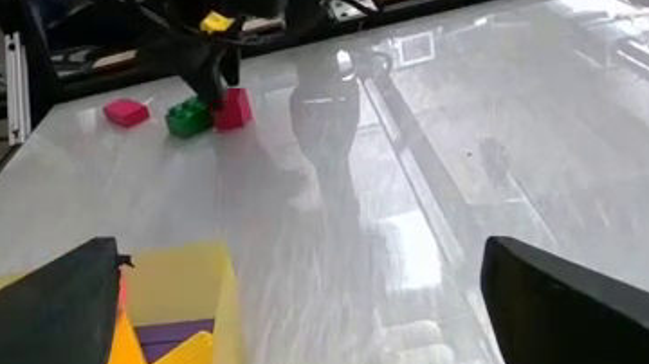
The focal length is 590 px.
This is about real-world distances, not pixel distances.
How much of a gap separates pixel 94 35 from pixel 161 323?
0.642 meters

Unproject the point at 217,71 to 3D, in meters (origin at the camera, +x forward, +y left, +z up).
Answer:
(0.520, 0.097, 0.099)

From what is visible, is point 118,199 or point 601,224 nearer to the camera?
point 601,224

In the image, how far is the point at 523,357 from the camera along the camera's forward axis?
100 mm

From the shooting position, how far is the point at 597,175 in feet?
1.347

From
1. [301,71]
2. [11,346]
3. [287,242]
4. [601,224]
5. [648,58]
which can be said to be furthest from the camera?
[301,71]

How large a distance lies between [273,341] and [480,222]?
0.498ft

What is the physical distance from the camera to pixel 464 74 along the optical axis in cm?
58.5

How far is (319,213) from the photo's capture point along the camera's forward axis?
1.414 feet

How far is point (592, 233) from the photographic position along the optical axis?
363 millimetres

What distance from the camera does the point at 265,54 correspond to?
0.753 meters

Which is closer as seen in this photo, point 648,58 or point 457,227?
point 457,227

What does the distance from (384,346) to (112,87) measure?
588 mm

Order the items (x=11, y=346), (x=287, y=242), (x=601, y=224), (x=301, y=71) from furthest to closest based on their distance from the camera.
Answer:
(x=301, y=71), (x=287, y=242), (x=601, y=224), (x=11, y=346)

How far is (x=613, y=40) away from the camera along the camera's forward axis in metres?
0.582

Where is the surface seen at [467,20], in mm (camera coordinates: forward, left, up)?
(706, -161, 186)

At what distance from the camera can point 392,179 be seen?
0.451m

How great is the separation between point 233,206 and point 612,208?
254 mm

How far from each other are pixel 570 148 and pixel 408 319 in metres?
0.197

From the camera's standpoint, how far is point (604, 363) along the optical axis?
0.082 m

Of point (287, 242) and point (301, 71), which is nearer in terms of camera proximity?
point (287, 242)

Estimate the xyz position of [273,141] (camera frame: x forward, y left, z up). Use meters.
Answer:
(0.542, 0.049, 0.037)

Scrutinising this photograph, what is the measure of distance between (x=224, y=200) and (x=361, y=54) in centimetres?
29.3
